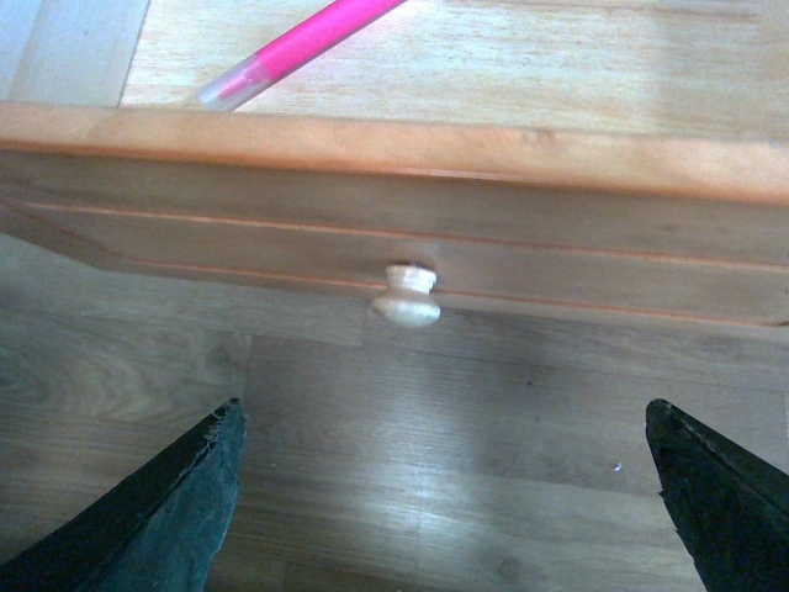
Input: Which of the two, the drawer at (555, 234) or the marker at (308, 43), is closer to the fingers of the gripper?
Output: drawer
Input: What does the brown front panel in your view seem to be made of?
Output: It seems to be made of wood.
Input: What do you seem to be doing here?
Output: You seem to be reaching for a knob to open or close a drawer.
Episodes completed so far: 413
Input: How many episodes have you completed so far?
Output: You have completed 413 episodes so far.
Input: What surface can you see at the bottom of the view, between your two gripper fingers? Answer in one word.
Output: Floor
